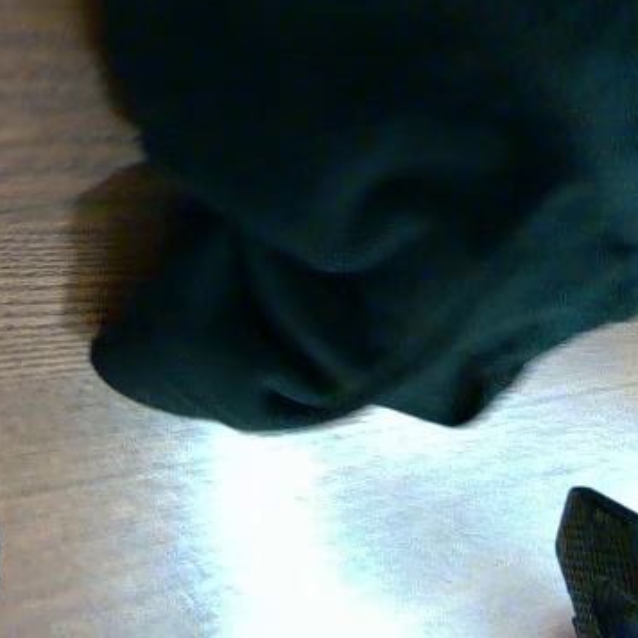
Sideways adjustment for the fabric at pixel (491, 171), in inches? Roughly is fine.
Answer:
2 inches right
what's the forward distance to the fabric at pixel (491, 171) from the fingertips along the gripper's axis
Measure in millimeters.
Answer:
about 67 millimeters
